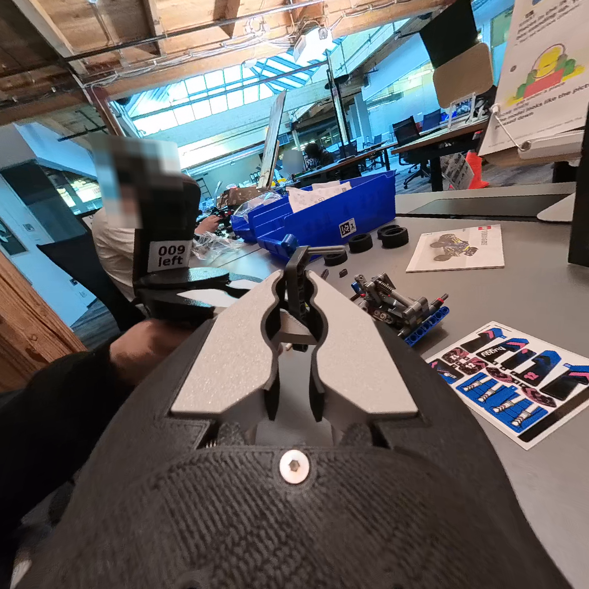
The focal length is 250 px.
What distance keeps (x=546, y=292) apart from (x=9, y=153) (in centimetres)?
608.2

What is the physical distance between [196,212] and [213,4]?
558.1cm

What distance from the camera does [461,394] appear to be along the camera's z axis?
0.172 m

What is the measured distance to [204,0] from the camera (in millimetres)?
3532

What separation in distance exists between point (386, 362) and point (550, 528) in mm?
120

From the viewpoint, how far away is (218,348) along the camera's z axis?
0.267ft

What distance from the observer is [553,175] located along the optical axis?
61.3cm

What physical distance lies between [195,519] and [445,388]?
6.7 cm

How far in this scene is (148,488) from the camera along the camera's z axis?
0.046 meters

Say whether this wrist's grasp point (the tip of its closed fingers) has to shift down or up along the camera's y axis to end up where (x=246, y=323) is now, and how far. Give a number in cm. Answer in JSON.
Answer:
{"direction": "down", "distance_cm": 2.5}

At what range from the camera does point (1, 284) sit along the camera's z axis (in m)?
0.603

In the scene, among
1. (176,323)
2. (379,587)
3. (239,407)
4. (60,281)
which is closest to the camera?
(379,587)

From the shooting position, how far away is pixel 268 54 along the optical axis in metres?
4.536

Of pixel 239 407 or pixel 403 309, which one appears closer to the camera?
pixel 239 407

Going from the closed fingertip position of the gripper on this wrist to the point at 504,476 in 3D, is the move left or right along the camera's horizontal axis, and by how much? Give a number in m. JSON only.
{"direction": "right", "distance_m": 0.044}

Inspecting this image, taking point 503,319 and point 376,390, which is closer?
point 376,390

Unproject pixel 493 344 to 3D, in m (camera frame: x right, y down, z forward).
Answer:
(0.159, 0.040, 0.198)

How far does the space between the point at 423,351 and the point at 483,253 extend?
192 millimetres

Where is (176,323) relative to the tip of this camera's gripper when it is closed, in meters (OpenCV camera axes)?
(-0.085, 0.035, 0.025)

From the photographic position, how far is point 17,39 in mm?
2915

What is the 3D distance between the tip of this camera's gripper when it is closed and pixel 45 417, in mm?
217

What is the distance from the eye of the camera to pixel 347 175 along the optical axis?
3552mm

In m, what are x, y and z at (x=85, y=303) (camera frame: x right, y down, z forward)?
(-3.477, 0.156, 4.110)

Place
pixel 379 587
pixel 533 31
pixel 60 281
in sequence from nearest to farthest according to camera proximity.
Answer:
1. pixel 379 587
2. pixel 533 31
3. pixel 60 281

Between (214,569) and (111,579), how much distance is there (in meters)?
0.015

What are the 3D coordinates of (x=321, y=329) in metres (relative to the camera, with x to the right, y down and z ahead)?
(0.011, 0.013, 0.096)

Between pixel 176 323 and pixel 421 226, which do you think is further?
pixel 421 226
